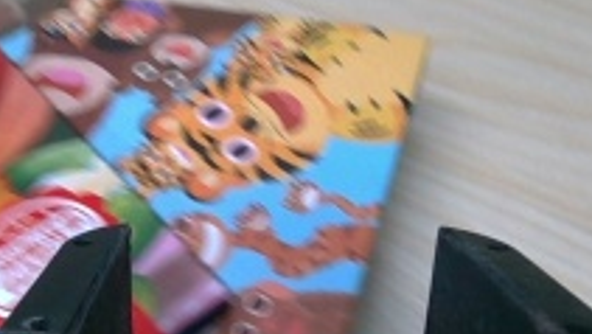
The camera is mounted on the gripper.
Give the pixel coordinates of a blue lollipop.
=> I don't see any blue lollipop in this image.
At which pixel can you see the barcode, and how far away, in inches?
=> I don't see the barcode anywhere in the frame.
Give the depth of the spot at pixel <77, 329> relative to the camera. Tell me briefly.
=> 2.5 inches.
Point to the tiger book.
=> <287, 152>
